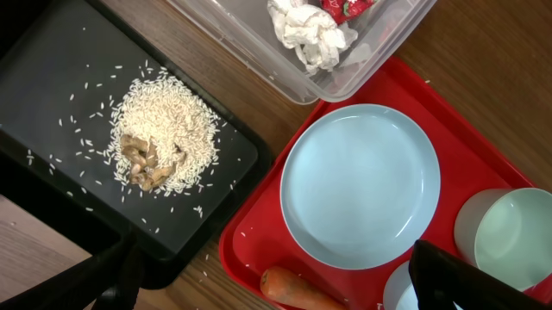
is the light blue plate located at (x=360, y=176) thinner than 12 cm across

No.

